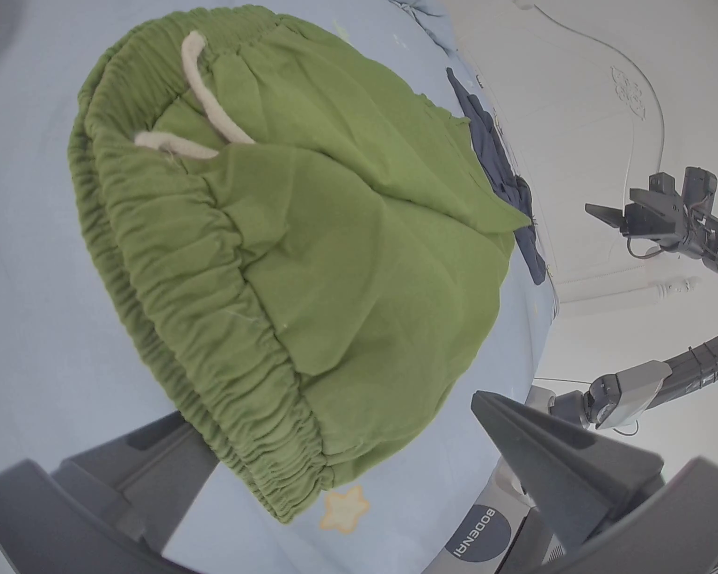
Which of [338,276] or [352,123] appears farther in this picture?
[352,123]

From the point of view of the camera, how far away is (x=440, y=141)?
0.22 meters

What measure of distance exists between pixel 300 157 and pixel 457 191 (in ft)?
0.59

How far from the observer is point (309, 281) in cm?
8.5

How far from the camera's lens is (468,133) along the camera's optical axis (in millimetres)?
368

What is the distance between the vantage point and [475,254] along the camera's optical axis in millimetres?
221

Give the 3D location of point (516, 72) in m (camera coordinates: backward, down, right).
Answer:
(-0.652, -0.871, 0.647)

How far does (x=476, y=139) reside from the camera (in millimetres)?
434

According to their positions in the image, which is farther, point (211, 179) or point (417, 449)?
point (417, 449)

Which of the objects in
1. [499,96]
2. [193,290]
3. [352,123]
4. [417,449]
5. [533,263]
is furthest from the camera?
[499,96]

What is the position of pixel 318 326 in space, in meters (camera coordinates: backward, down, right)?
(-0.087, 0.014, -0.014)

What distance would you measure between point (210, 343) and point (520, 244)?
1.999ft

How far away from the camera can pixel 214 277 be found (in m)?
0.07

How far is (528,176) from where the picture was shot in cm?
74.9

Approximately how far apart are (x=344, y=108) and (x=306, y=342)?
4.78 inches

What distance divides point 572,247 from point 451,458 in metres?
0.90

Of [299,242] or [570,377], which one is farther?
[570,377]

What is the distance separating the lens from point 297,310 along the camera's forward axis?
81 mm

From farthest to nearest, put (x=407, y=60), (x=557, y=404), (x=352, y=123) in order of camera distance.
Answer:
(x=557, y=404) > (x=407, y=60) > (x=352, y=123)

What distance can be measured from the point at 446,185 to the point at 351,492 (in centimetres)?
24.7

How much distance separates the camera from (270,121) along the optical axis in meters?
0.09

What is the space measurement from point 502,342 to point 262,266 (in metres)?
0.35

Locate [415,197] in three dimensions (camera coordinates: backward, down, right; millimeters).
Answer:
(-162, -63, 40)
